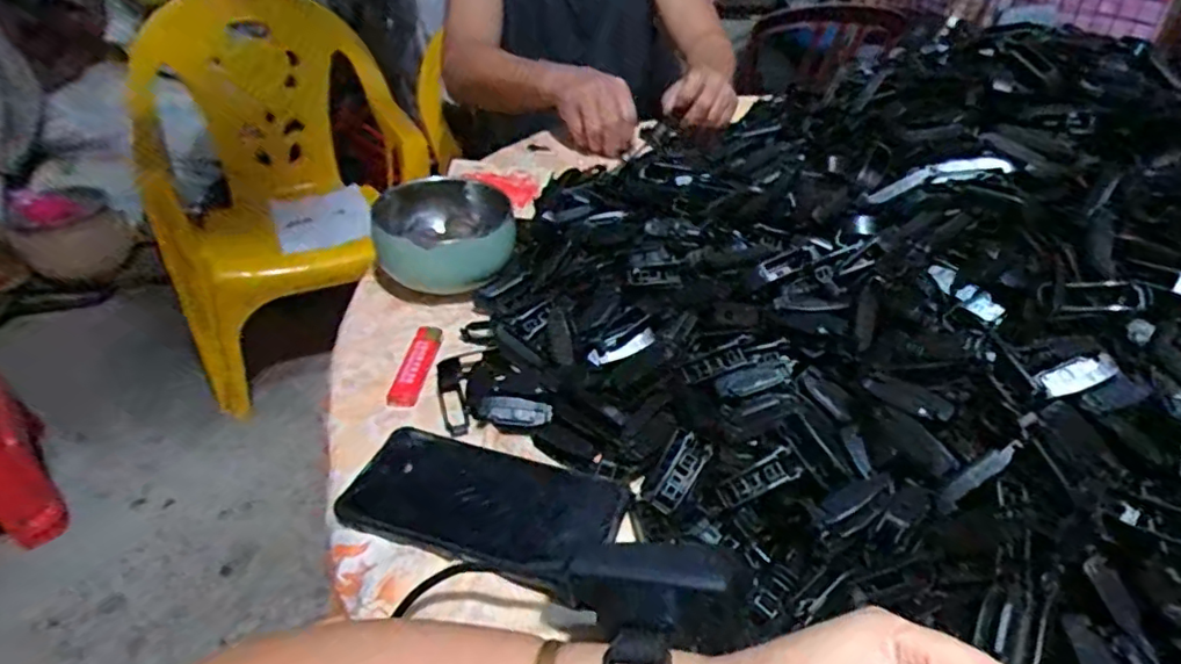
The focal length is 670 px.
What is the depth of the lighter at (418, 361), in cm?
49.8
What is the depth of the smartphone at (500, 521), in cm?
40.0
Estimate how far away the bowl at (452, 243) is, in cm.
57.6
